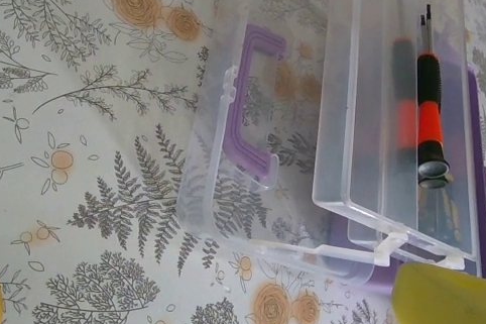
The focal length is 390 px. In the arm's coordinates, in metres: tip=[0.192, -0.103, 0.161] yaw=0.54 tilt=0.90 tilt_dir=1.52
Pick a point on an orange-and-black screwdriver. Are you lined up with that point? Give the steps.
Orange-and-black screwdriver: at (433, 165)
Where the gripper would land if lowered straight down: (37, 265)
Gap right in the picture ≈ 0.181 m
Gap up in the picture ≈ 0.053 m
Picture right, in the arm's axes = (cos(yaw), sin(yaw)) = (cos(0.54), sin(0.54)) = (0.858, 0.514)
Picture up, in the arm's axes = (-sin(yaw), cos(yaw)) = (-0.514, 0.858)
Move = gap right · picture right + gap up · picture up = 0.181 · (0.858, 0.514) + 0.053 · (-0.514, 0.858) = (0.128, 0.139) m
Target = tip + move = (0.192, -0.103) + (0.128, 0.139) = (0.320, 0.036) m
Length of the move = √(0.128² + 0.139²) = 0.189 m
Lined up (within 0.02 m)? 0.189 ≥ 0.02, so no
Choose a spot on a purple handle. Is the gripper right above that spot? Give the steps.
Purple handle: at (251, 157)
Where the gripper would land if lowered straight down: (37, 265)
Gap right in the picture ≈ 0.150 m
Gap up in the picture ≈ 0.076 m
Picture right, in the arm's axes = (cos(yaw), sin(yaw)) = (cos(0.54), sin(0.54)) = (0.858, 0.514)
Picture up, in the arm's axes = (-sin(yaw), cos(yaw)) = (-0.514, 0.858)
Move = gap right · picture right + gap up · picture up = 0.150 · (0.858, 0.514) + 0.076 · (-0.514, 0.858) = (0.090, 0.142) m
Target = tip + move = (0.192, -0.103) + (0.090, 0.142) = (0.282, 0.039) m
Length of the move = √(0.090² + 0.142²) = 0.168 m
Lined up (within 0.02 m)? 0.168 ≥ 0.02, so no
